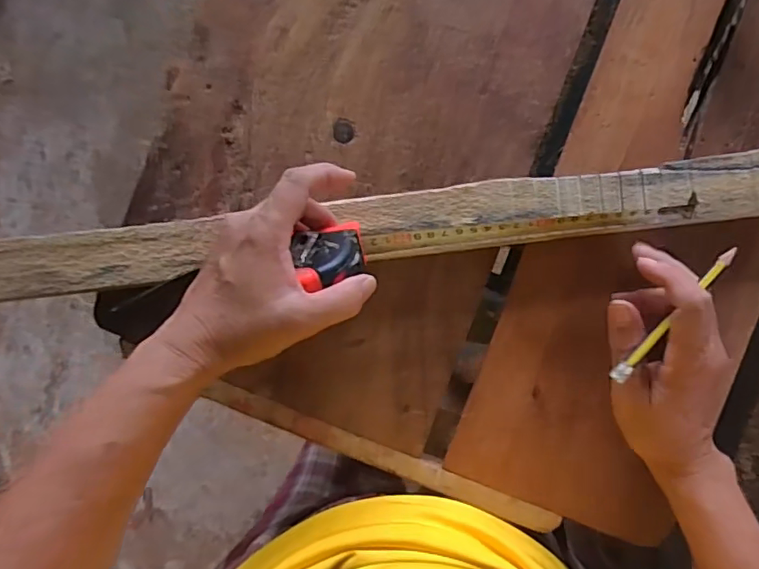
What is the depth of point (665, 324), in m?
0.324
